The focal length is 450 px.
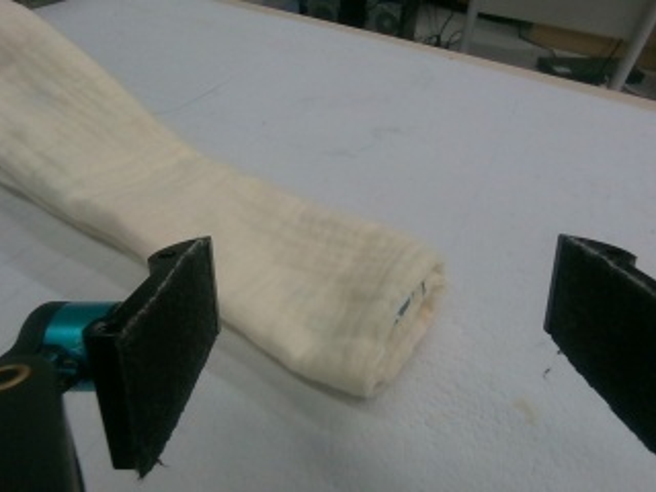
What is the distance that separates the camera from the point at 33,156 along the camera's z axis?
21.7 centimetres

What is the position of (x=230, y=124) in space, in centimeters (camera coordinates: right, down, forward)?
(-6.5, -8.2, 29.9)

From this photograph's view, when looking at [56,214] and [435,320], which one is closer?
[435,320]

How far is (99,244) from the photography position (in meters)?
0.214

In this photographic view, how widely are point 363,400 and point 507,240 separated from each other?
119 mm

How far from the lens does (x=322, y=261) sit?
0.621 feet

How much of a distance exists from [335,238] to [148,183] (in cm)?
9.5

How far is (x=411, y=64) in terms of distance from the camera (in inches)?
15.24

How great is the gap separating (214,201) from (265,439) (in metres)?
0.108

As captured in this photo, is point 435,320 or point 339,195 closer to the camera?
point 435,320

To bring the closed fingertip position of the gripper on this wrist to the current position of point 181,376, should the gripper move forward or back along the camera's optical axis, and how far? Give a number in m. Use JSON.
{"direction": "back", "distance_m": 0.029}

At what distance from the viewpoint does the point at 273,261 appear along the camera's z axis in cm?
19.0

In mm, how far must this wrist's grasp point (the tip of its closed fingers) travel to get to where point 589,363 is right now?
51

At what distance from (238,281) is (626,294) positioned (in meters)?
0.132

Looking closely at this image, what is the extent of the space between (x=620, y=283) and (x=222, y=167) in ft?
0.626

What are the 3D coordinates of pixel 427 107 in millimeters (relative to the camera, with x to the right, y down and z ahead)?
(74, -103, 331)

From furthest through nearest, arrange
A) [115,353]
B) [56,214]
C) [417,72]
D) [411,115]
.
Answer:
[417,72], [411,115], [56,214], [115,353]

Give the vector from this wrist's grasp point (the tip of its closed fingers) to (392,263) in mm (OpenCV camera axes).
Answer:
(14, 0, 60)

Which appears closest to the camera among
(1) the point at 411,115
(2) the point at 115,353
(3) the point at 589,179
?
(2) the point at 115,353

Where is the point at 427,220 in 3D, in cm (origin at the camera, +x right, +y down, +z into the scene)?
(5.3, -1.4, 23.8)

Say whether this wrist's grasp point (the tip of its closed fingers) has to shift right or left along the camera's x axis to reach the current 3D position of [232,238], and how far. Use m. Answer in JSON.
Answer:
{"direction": "left", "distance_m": 0.052}

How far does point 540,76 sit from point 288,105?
0.236 meters

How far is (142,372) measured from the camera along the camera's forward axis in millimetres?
69

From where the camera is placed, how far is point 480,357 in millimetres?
179

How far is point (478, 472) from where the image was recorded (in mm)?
148

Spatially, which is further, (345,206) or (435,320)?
(345,206)

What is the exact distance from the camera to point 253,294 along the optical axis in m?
0.172
